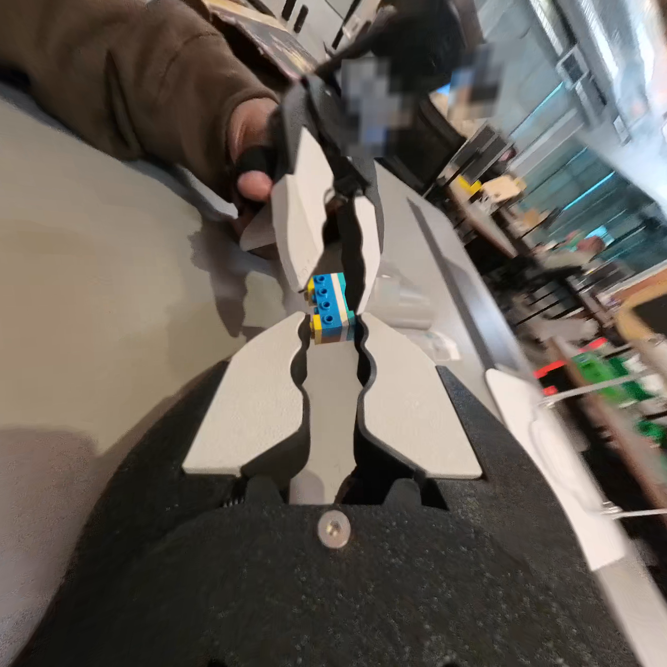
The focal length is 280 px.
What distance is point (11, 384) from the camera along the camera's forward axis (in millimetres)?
118

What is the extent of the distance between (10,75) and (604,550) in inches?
27.31

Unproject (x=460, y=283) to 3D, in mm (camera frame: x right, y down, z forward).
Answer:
(252, -98, 555)

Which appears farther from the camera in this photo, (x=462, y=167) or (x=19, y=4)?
(x=462, y=167)

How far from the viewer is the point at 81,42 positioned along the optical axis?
0.566 feet

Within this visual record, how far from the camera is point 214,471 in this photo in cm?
6.2

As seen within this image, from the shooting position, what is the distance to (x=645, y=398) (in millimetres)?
1445

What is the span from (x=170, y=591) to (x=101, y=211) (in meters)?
0.226

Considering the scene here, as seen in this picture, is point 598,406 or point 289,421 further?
point 598,406

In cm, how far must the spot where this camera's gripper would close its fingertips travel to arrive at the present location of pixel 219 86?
18.7

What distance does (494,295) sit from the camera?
12.987 feet

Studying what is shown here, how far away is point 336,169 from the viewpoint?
0.606 ft

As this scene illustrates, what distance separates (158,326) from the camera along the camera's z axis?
0.167 meters

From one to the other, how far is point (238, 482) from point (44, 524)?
10.2 cm

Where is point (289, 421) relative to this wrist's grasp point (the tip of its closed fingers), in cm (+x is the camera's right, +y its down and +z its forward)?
(-1.1, 3.2, -7.0)

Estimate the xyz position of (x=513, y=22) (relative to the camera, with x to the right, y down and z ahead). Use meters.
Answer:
(3.091, -5.338, 4.802)

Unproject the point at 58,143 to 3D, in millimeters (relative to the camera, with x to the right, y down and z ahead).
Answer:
(-189, -130, 192)

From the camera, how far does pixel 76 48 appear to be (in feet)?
0.568

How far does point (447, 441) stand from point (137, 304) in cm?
18.0

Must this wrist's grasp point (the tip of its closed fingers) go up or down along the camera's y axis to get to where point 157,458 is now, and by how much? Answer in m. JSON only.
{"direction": "down", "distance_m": 0.037}

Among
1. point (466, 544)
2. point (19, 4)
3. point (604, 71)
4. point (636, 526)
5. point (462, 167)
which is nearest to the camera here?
point (466, 544)

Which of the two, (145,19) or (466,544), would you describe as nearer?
(466,544)

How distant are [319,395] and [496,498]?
15.7cm

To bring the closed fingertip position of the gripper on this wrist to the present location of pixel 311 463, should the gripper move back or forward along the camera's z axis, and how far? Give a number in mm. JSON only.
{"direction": "forward", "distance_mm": 32}

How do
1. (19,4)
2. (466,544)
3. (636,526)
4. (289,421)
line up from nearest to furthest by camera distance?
(466,544), (289,421), (19,4), (636,526)

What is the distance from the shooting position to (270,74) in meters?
0.391

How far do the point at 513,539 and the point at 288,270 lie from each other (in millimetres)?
121
